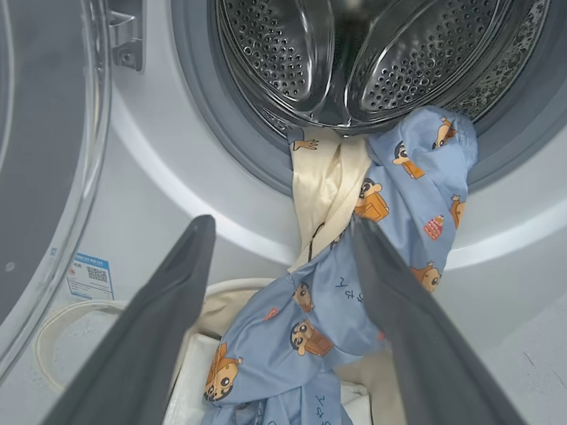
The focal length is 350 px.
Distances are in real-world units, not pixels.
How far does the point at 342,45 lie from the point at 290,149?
0.32 m

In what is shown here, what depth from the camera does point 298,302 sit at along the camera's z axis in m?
0.38

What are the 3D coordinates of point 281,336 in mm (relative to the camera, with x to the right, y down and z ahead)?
(-2, 133, 383)

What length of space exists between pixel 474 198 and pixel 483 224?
37 mm

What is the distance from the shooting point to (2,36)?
0.16 meters

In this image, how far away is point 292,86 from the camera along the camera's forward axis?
662 mm

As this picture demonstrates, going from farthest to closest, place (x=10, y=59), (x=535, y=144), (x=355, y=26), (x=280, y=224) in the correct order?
1. (x=355, y=26)
2. (x=280, y=224)
3. (x=535, y=144)
4. (x=10, y=59)

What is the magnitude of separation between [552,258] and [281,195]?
0.954 feet

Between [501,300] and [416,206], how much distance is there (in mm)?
199

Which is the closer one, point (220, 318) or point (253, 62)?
point (220, 318)

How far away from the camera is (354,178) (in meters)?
0.35

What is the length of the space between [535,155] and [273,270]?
0.965 feet

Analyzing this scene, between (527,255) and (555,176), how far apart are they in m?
0.09

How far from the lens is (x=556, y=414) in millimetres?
599

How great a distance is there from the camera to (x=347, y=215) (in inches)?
13.56

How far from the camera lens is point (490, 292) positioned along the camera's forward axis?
398mm

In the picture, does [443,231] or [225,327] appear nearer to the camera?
[443,231]

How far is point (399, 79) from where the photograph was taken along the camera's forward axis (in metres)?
0.62

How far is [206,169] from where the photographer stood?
0.36 meters

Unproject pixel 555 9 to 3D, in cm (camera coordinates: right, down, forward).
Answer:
(21.8, -16.2, 25.1)

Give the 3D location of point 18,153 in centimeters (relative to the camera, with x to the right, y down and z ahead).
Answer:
(-15.0, -3.3, 19.6)

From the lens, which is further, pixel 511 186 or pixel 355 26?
pixel 355 26

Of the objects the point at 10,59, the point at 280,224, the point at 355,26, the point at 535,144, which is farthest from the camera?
the point at 355,26
